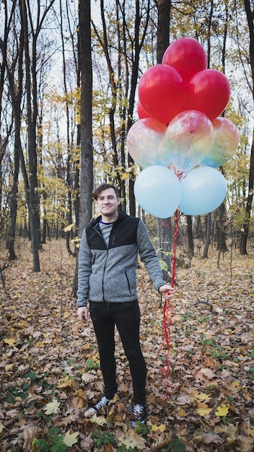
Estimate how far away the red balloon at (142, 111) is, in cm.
281.4
